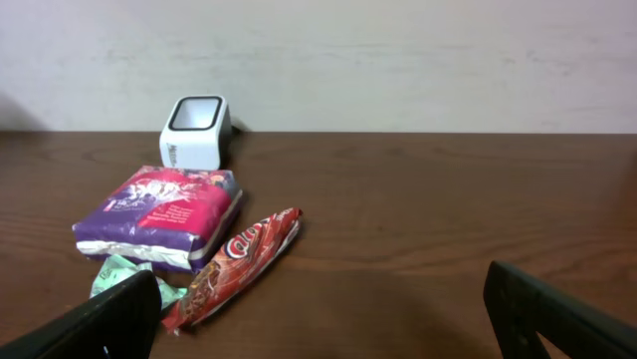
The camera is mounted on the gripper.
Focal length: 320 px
Operator: Would a block dropped immediately to the image-left of the green packet seen at x=120, y=268 crowd the space between the green packet seen at x=120, y=268 and the red wrapper seen at x=249, y=252?
A. no
B. yes
Robot: A
Operator: To shove the green packet seen at x=120, y=268 toward the middle of the image, which side of it do you press on, left or right?
A. left
B. right
Robot: A
